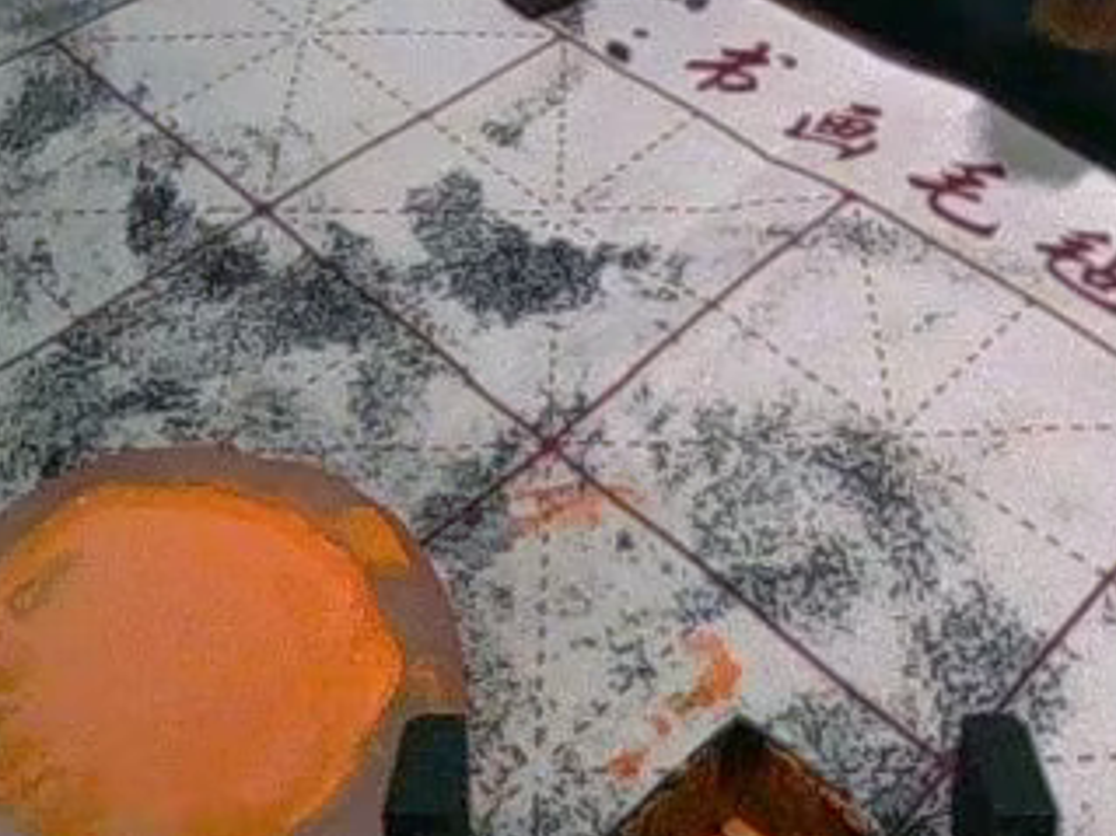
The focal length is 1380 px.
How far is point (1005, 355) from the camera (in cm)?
29.3
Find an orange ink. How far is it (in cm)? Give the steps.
Pixel: (173, 669)
Endpoints: (17, 820), (323, 528)
Size in the image = √((323 - 17)² + (820 - 528)²) = 423 px
Physical size ≈ 6.6 cm
Distance from the camera = focal length × physical size / size in the image = 1380 × 6.6 / 423 = 21.5 cm
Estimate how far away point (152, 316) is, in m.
0.304
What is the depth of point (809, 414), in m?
0.284
